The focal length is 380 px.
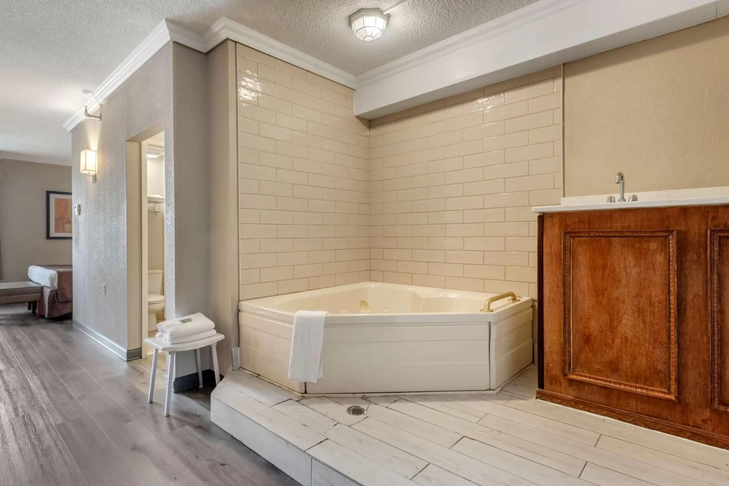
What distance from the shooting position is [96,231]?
154 inches

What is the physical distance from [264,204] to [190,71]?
110cm

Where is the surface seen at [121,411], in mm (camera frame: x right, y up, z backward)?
(-1538, -1066, -2385)

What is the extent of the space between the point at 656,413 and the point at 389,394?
129 centimetres

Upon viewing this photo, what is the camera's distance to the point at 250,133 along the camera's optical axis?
2.76 metres

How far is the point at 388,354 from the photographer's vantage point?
2.20m

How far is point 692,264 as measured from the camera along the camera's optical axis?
166 cm

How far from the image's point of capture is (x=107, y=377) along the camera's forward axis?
9.76ft

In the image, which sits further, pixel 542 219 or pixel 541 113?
pixel 541 113

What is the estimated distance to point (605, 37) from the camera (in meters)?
2.23

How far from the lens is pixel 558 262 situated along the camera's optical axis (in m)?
2.00

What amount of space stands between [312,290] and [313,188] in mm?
876

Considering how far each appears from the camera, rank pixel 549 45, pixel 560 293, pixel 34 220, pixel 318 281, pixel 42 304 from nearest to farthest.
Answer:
1. pixel 560 293
2. pixel 549 45
3. pixel 318 281
4. pixel 42 304
5. pixel 34 220

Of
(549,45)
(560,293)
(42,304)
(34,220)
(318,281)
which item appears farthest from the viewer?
(34,220)

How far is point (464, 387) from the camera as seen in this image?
2.21 m

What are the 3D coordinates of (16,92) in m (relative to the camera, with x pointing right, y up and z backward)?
(-3.44, 1.49, -3.72)

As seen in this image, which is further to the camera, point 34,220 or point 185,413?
point 34,220

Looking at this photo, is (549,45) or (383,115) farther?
(383,115)

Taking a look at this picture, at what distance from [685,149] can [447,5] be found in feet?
5.40

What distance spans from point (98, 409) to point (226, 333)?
2.90 ft

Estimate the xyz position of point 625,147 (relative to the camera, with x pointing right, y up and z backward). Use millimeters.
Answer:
(1635, 596, -2363)

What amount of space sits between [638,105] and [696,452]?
6.24 ft

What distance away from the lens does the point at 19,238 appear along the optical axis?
6.56 m
